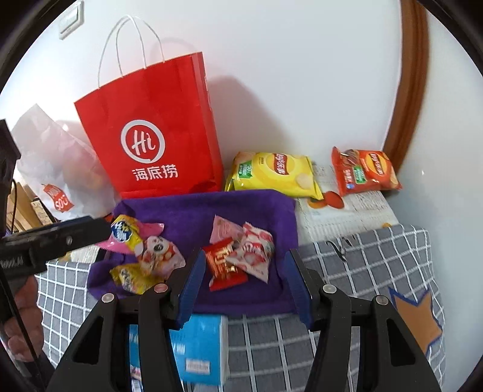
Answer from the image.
Q: In the photo, does the orange chip bag near <361, 170> lie right or left of the pale pink packet near <254, 253>?
A: Right.
Q: Would getting the red paper bag near <148, 124> to the yellow chip bag near <289, 175> involve moving it closer to the camera or farther from the camera?
A: Farther.
Q: Going by the picture alone, is the red paper bag near <148, 124> up or down from the pale pink packet near <254, 253>? One word.
A: Up.
Q: Horizontally in the photo, is the path from the pale pink packet near <254, 253> to the red paper bag near <148, 124> to the right or to the left?
A: Left.
Q: Which horizontal direction does the red paper bag near <148, 124> take toward the yellow chip bag near <289, 175> in this image, right or left?
A: Right.
Q: In the frame, which way do you look from the orange chip bag near <361, 170> to find the pale pink packet near <254, 253>: down or up?
A: Down.
